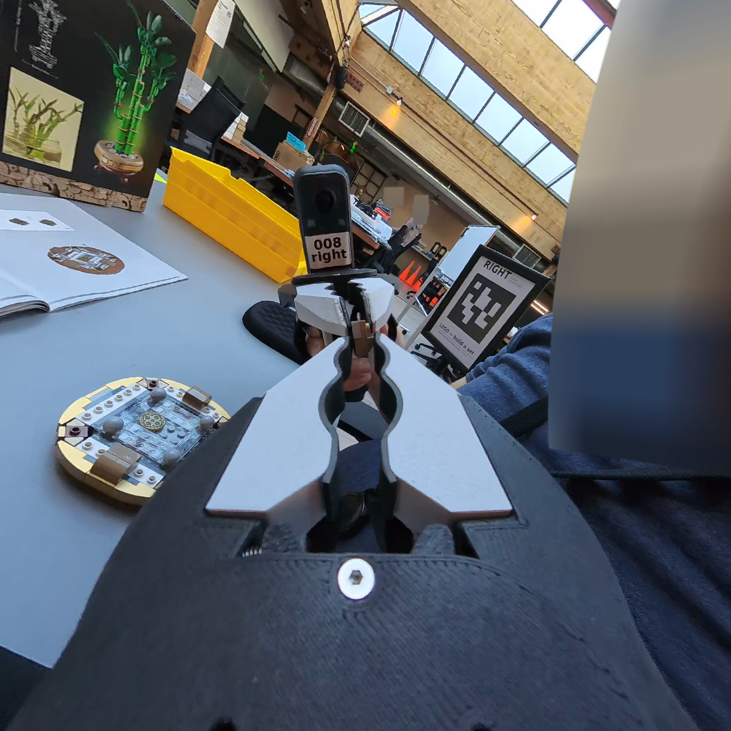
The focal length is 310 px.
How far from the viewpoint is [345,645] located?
0.043m

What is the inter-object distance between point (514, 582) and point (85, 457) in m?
0.223

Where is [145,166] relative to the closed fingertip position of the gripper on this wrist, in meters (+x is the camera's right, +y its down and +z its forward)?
(-0.336, -0.290, 0.316)

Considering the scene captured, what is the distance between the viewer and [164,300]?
0.362m

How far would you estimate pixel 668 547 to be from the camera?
0.141m

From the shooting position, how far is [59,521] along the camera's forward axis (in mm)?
161

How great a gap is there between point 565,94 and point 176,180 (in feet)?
15.566

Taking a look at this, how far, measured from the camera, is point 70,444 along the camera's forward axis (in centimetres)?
17.5

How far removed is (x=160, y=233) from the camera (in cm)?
49.5

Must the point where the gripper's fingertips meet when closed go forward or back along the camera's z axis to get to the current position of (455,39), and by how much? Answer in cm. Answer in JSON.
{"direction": "forward", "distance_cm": 319.7}

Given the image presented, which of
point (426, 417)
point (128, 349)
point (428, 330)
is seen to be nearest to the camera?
point (426, 417)

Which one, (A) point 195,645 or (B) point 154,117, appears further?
(B) point 154,117

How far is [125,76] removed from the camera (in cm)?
38.2

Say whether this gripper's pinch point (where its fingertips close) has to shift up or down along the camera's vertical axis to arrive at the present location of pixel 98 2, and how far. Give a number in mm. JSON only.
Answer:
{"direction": "up", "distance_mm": 371}

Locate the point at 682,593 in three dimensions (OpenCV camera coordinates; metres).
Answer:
(0.133, 0.096, 0.128)

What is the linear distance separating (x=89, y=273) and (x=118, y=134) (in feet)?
0.780

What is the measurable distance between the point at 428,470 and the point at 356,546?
6.98 inches

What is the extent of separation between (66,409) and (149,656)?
21.3 centimetres

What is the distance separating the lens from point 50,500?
6.52 inches

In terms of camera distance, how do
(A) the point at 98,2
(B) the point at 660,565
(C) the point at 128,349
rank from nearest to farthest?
(B) the point at 660,565
(C) the point at 128,349
(A) the point at 98,2

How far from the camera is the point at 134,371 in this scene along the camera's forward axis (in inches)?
10.31

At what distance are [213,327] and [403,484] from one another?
14.83 inches

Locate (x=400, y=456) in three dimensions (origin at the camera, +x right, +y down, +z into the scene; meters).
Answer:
(0.009, 0.022, 0.076)

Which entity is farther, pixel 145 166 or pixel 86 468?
pixel 145 166

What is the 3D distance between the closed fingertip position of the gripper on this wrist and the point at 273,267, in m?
0.538

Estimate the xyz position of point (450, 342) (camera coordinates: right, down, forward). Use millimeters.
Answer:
(253, -69, 909)
